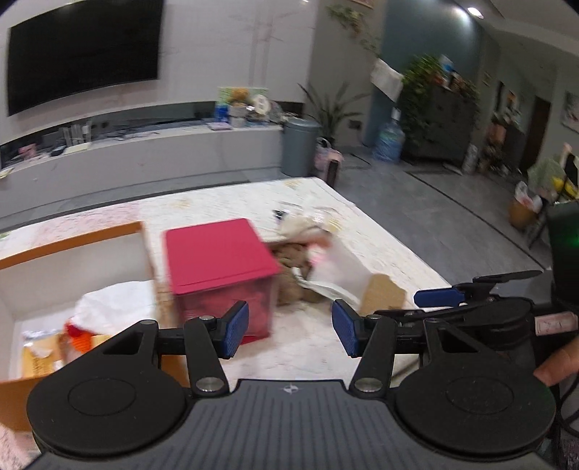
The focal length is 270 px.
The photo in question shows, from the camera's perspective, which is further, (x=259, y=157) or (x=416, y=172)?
(x=416, y=172)

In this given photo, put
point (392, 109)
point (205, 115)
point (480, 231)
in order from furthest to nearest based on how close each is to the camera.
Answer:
point (392, 109), point (205, 115), point (480, 231)

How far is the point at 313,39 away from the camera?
1679 mm

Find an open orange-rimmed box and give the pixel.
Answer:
[69,237]

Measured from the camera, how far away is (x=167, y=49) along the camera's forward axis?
129.6 centimetres

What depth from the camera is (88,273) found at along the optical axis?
0.991ft

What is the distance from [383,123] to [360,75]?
58.3cm

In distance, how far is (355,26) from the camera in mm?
1716

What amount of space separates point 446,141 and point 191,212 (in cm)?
304.4

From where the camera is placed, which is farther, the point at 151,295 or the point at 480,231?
the point at 480,231

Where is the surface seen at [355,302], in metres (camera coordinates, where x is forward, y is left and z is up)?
(0.335, -0.084, -0.076)

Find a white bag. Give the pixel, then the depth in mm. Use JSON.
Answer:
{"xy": [340, 268], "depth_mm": 384}

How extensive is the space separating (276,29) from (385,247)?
189.4 centimetres

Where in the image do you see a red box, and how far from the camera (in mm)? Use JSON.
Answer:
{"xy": [214, 250], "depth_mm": 286}

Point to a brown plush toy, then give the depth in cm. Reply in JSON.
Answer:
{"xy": [290, 260], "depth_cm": 39.4}

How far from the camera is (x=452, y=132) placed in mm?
2537

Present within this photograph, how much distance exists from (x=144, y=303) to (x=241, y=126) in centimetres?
168.6

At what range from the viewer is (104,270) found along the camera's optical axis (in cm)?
31.5

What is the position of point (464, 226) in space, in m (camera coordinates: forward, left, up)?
(1.597, -1.211, 0.119)

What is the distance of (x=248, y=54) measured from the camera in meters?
1.573

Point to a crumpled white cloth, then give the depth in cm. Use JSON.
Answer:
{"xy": [112, 307], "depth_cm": 30.3}

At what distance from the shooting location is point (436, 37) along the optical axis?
6.685 feet

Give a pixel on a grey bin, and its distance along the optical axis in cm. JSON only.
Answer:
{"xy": [300, 146], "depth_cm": 172.7}
